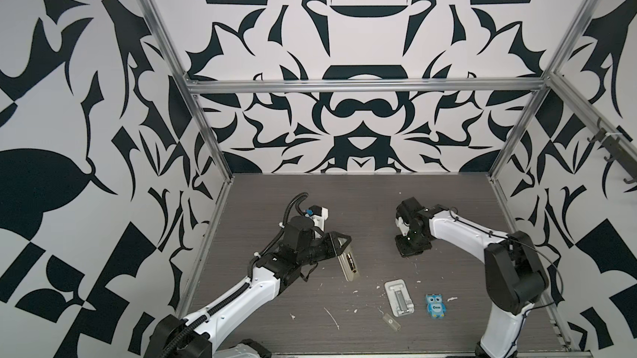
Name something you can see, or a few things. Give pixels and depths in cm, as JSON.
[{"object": "remote battery cover", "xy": [388, 318], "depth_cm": 84.4}, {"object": "blue owl figurine", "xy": [435, 306], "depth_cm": 85.3}]
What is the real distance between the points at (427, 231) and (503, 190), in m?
0.708
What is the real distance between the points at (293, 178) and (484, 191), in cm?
83.0
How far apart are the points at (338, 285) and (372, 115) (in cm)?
62.9
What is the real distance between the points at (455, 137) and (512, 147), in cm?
22.9
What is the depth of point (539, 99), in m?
0.976
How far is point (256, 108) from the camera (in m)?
1.029
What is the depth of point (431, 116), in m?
1.074
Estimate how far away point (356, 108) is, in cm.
103.0
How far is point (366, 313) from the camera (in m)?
0.857
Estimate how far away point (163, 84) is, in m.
0.891
